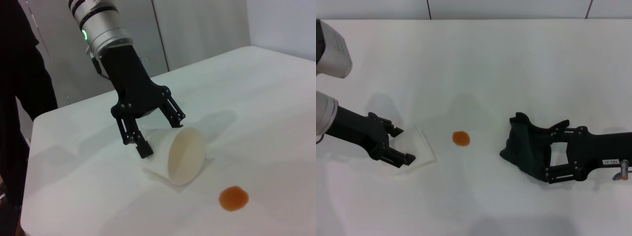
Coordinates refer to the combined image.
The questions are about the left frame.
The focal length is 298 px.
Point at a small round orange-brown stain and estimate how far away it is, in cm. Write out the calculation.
Location: (233, 198)
Opposite edges: (221, 205), (246, 192)
Size in pixels = √((246 - 221)² + (205 - 192)²) = 28 px
Physical size ≈ 3.4 cm
Distance = focal length × physical size / size in pixels = 298 × 3.4 / 28 = 36.2 cm
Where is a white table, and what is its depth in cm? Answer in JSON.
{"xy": [276, 94], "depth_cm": 54.5}
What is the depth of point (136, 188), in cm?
39.2
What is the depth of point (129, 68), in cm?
35.6
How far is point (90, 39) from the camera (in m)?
0.358
